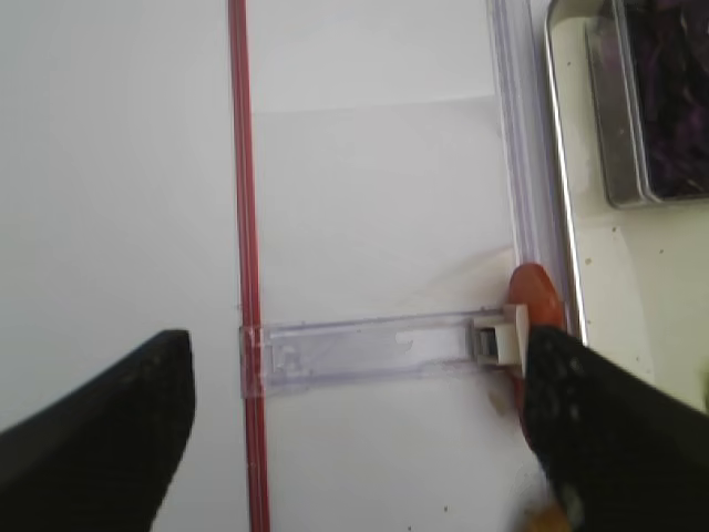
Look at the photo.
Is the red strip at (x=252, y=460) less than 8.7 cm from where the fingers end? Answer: no
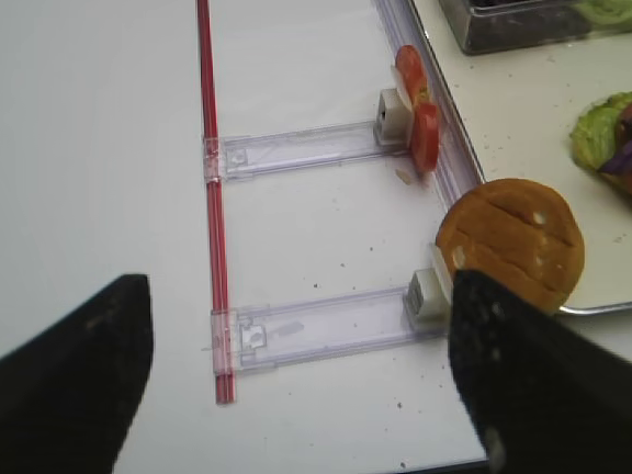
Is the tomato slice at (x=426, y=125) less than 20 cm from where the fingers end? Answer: no
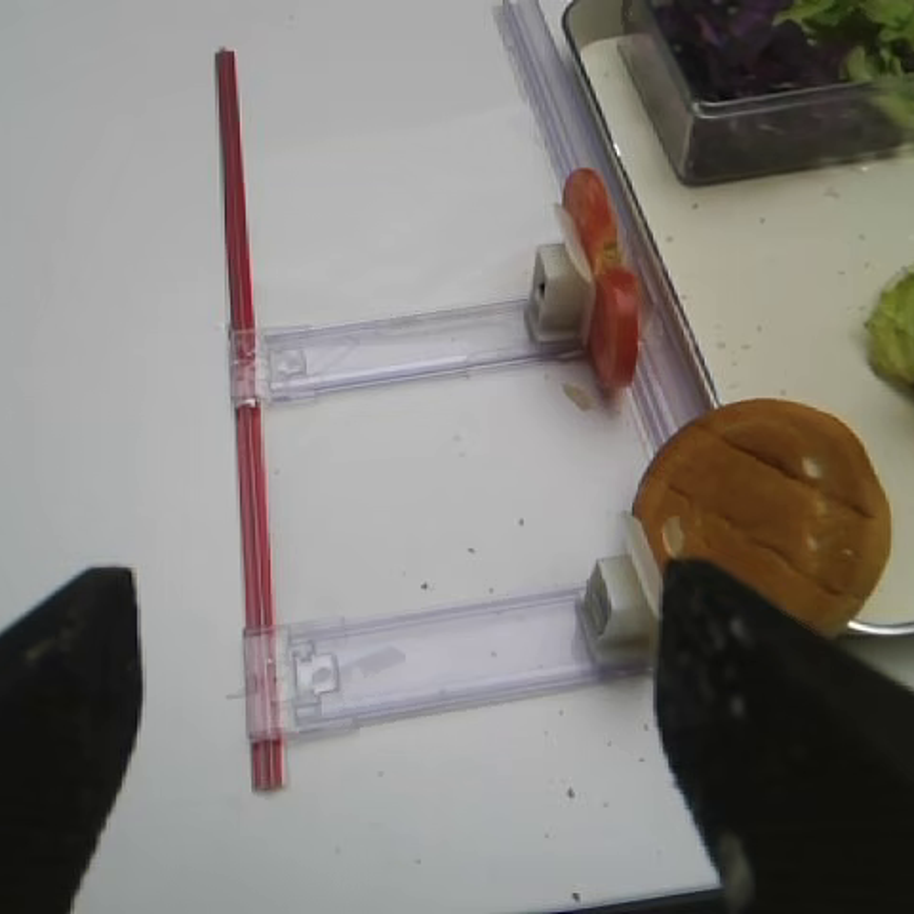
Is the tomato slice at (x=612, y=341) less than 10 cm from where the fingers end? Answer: no
